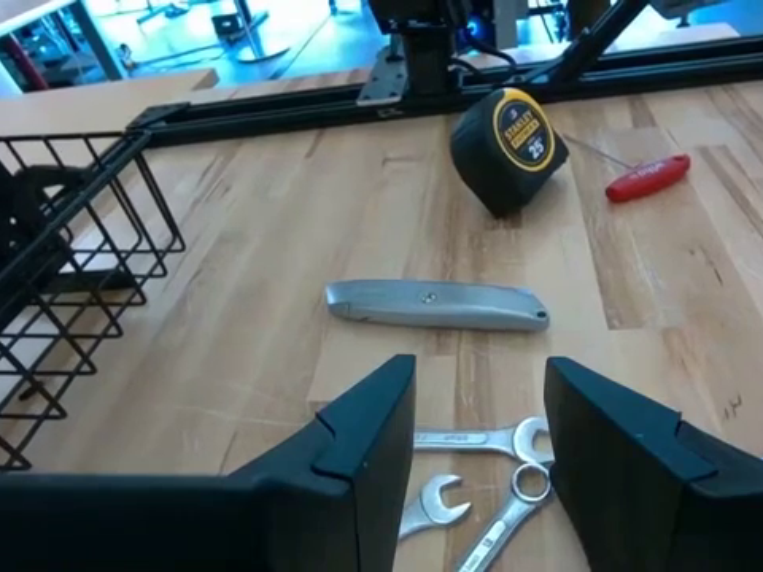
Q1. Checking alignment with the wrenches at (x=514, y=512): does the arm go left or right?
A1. Right

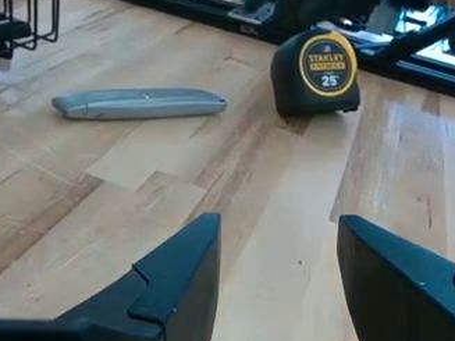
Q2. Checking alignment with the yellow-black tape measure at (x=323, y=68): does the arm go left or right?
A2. Right

